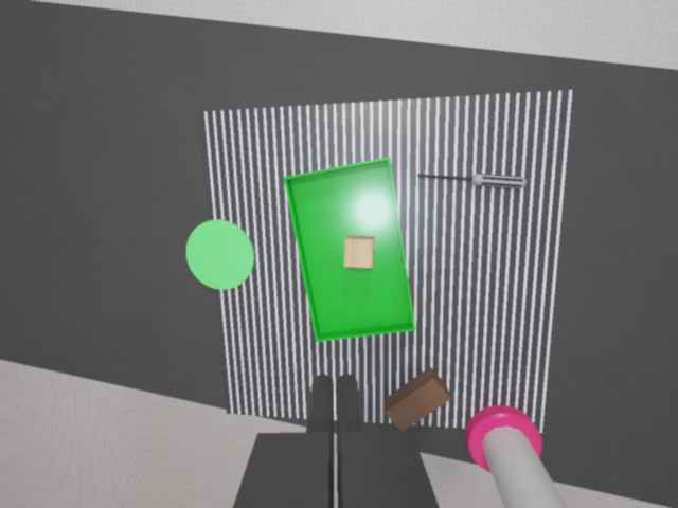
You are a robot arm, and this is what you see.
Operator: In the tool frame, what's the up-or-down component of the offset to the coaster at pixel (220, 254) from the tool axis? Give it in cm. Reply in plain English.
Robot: In the wrist camera image, the vertical offset of the coaster at pixel (220, 254) from the gripper's pointing line is 0.9 cm up.
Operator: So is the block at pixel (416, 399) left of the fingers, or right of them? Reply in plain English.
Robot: Measured against the claw, the block at pixel (416, 399) lies right.
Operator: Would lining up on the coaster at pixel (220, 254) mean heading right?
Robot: Nope.
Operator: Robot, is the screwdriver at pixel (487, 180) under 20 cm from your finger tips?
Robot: Nope.
